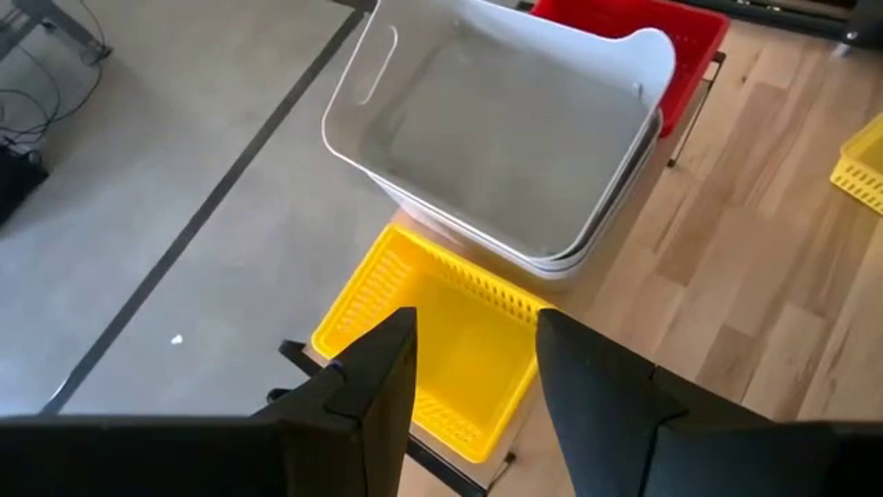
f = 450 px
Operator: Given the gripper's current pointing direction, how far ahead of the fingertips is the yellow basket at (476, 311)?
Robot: 24.2 cm
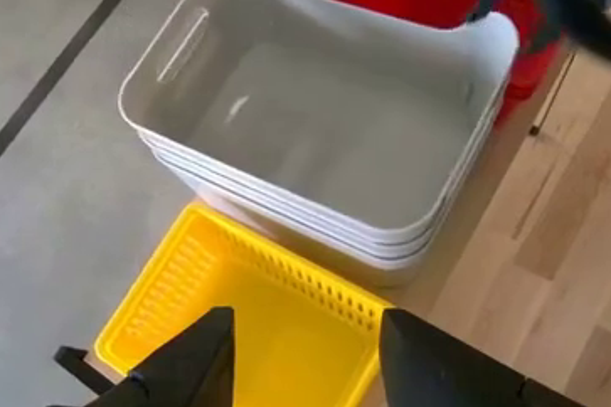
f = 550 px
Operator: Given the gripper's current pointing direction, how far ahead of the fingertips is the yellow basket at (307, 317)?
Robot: 23.8 cm
